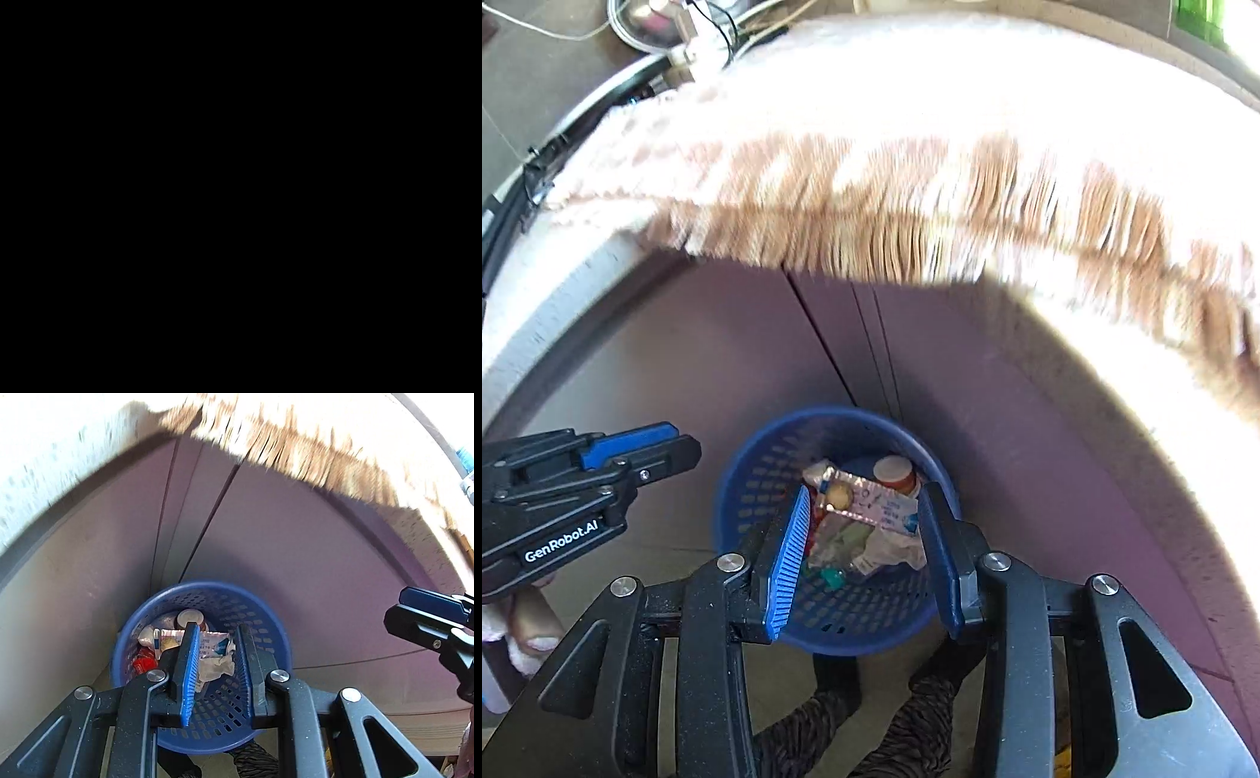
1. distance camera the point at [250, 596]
Roughly 0.334 m.
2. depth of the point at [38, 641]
Roughly 0.145 m.
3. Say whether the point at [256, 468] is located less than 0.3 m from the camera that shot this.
Yes.
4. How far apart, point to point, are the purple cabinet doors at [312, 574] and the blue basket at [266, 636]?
Roughly 0.127 m.
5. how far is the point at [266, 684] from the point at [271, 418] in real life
Roughly 0.127 m.
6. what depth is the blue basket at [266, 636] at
Roughly 0.369 m.
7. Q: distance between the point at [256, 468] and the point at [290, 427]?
Roughly 0.111 m.
